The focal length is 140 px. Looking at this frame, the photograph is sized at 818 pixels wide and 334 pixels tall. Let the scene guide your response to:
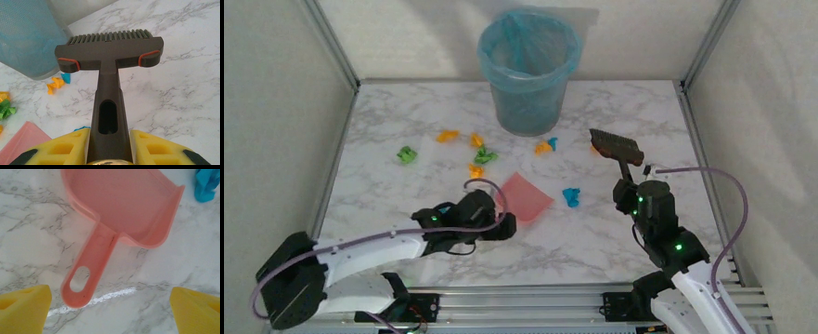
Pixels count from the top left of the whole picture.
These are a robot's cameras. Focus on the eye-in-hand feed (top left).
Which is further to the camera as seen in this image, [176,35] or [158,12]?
[158,12]

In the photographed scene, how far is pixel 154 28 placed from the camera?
36.5 cm

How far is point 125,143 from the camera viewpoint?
0.073 meters

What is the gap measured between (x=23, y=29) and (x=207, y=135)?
40.9 centimetres

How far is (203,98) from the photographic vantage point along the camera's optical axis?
0.781ft

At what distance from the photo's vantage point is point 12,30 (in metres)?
0.287

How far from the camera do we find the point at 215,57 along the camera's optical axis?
0.266 m

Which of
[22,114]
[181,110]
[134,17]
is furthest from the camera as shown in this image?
[134,17]

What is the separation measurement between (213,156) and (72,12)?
0.594m

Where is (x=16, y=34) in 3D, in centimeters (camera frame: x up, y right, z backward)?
(10.8, -20.7, -29.6)

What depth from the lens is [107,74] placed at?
12.5 centimetres

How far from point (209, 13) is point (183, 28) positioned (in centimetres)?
7.0

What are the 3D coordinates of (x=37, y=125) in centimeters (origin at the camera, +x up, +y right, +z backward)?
(-10.8, -18.6, -34.4)

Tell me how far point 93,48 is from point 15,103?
1.277ft

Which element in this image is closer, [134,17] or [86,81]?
[86,81]

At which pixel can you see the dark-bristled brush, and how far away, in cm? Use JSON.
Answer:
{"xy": [108, 51], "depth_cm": 16.1}

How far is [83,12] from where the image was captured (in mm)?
538

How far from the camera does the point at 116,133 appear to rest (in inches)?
3.04
